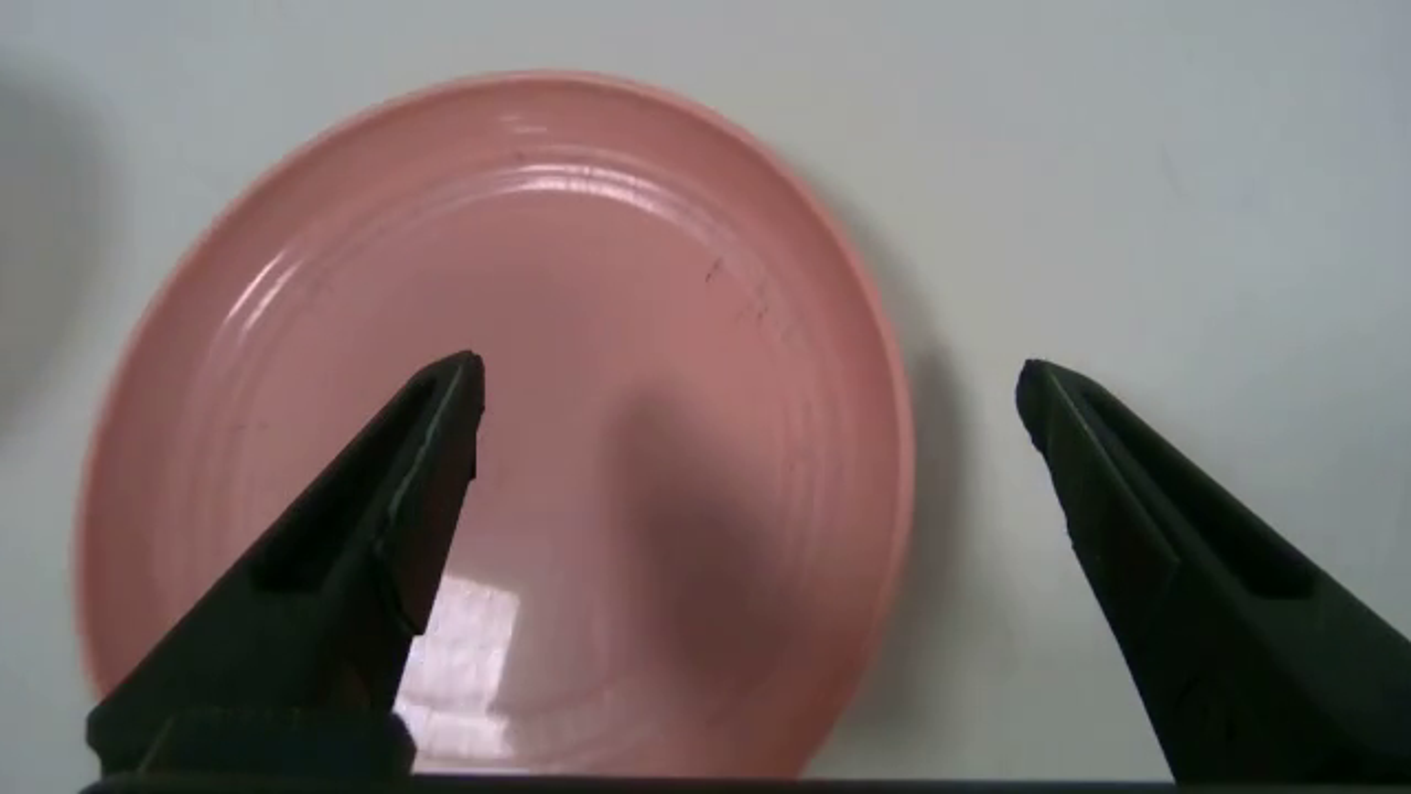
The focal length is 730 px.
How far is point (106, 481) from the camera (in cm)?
17.6
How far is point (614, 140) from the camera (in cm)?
19.0
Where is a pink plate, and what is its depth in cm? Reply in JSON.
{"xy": [541, 219], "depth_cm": 19.7}
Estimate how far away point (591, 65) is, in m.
0.221
